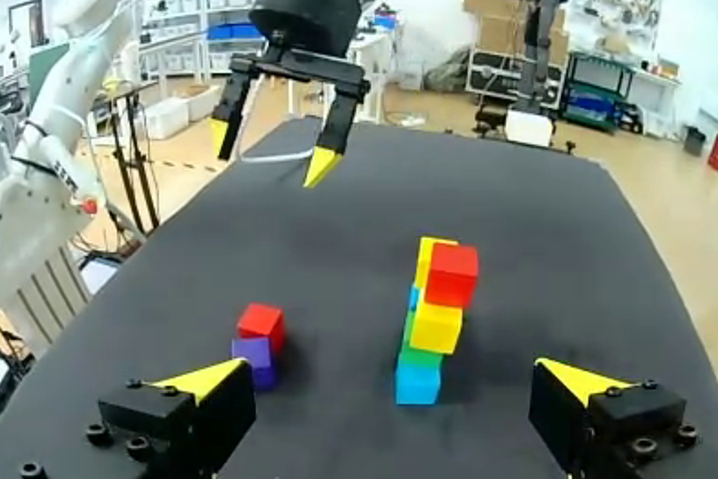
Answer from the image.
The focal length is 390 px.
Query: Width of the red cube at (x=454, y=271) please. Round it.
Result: Looks like 3 cm.
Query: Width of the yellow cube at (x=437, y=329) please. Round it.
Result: Looks like 3 cm.
